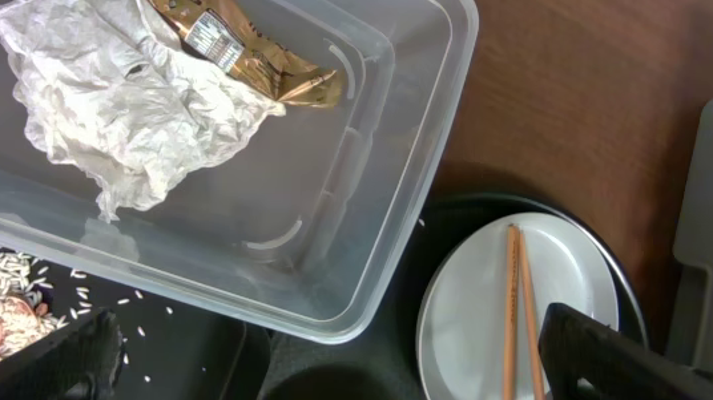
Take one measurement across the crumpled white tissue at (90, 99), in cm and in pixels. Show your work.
Actual span ≈ 9.8 cm
Edges: (38, 149), (168, 26)
Apparent span = √((168 − 38)² + (149 − 26)²) = 179 px
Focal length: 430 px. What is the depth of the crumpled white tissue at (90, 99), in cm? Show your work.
Depth = focal length × actual span / apparent span = 430 × 9.8 / 179 = 23.5 cm
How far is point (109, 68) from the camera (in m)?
0.222
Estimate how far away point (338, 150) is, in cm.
30.3
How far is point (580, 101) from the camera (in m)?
0.380
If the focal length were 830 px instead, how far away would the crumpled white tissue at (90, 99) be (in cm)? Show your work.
Depth = focal length × actual span / apparent span = 830 × 9.8 / 179 = 45.4 cm
